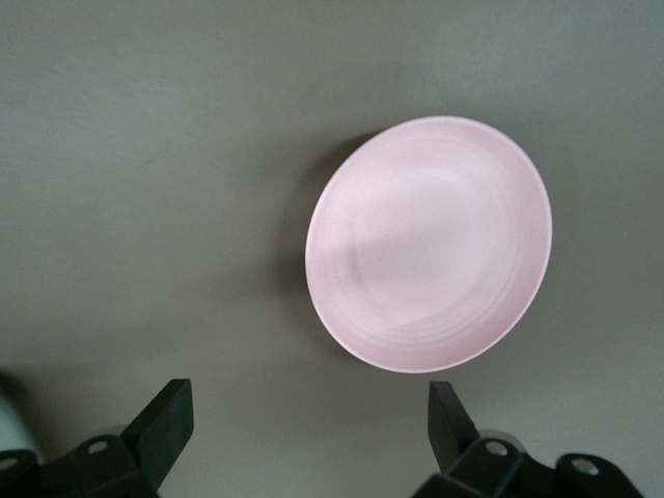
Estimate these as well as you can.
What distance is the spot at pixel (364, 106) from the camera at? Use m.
0.296 m
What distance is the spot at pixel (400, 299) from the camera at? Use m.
0.337 m
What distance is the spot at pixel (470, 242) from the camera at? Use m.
0.335 m
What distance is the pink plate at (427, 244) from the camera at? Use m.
0.329 m
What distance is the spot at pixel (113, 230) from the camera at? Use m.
0.286 m
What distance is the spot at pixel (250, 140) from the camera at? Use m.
0.288 m
